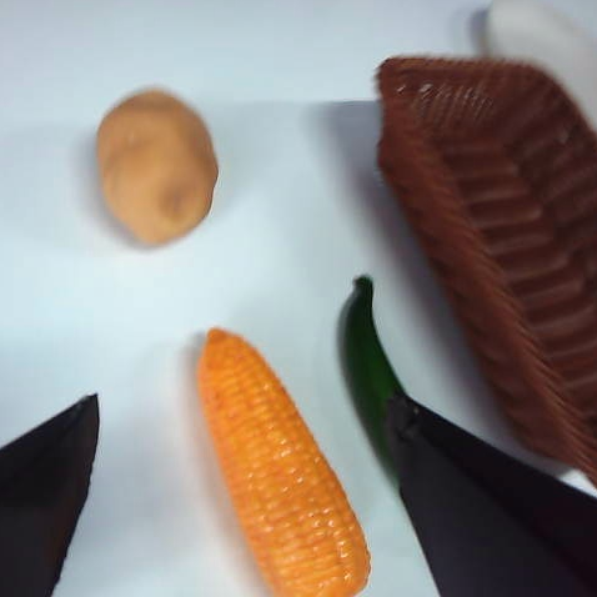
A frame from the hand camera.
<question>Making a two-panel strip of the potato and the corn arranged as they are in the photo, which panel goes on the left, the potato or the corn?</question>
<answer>the potato</answer>
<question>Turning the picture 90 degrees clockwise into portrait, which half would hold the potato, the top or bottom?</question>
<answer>top</answer>
